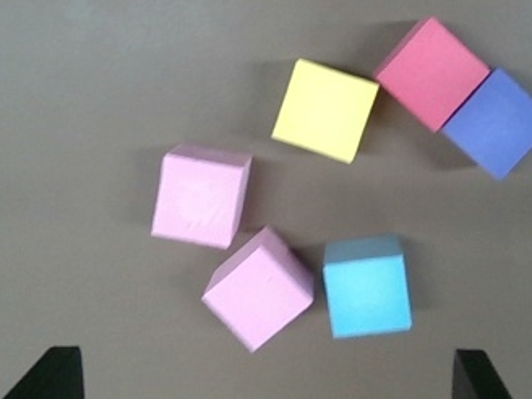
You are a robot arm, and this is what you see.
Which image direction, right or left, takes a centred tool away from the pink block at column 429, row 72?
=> left
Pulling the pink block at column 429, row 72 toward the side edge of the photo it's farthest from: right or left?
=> left
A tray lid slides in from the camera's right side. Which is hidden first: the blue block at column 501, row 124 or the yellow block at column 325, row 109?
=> the blue block
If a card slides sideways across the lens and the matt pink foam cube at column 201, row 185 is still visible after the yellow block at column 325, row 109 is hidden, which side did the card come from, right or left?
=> right
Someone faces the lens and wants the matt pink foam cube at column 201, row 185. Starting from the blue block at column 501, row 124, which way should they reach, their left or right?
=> right
